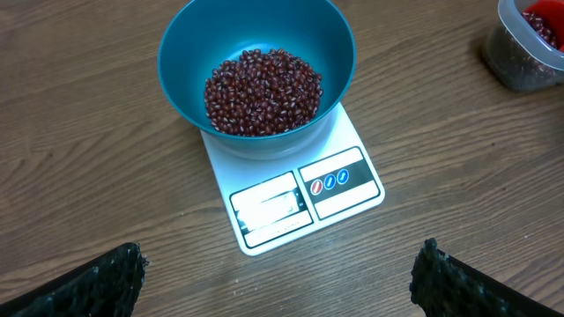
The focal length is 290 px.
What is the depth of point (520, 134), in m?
0.319
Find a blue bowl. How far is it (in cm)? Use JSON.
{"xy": [218, 27], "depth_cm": 28.9}
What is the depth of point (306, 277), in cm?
27.2
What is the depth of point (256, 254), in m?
0.280
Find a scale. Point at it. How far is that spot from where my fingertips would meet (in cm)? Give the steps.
Where the fingertips would meet: at (280, 260), depth ≈ 9.5 cm
Scale: at (296, 188), depth ≈ 28.3 cm
Ahead = object depth - fingertip depth = 28.3 - 9.5 = 18.8 cm
Right of the fingertips ≈ 1.4 cm
Down from the fingertips ≈ -0.4 cm
Total distance = sqrt(ahead^2 + right^2 + down^2) = sqrt(18.8^2 + 1.4^2 + (-0.4)^2) = 18.9 cm
